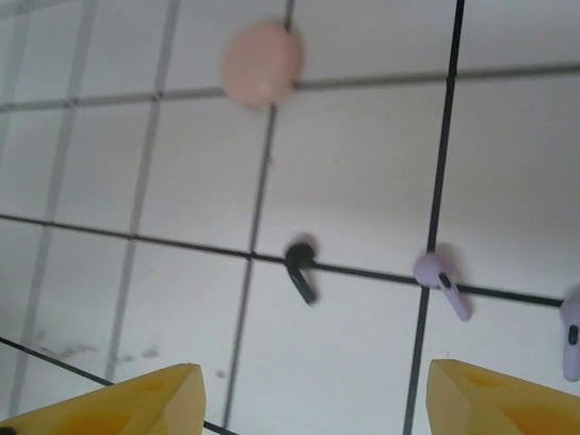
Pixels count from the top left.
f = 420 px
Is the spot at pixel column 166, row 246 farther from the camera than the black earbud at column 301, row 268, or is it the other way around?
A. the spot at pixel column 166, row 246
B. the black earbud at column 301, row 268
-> A. the spot at pixel column 166, row 246
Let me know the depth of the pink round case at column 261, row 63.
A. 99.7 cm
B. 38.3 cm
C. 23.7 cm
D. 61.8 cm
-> C. 23.7 cm
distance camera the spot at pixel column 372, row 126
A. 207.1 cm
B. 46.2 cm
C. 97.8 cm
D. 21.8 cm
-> D. 21.8 cm
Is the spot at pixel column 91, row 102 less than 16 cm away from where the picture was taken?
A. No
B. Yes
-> A. No
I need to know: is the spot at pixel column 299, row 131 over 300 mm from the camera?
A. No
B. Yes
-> A. No
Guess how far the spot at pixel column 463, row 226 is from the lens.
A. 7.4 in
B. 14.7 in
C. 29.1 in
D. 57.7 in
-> A. 7.4 in
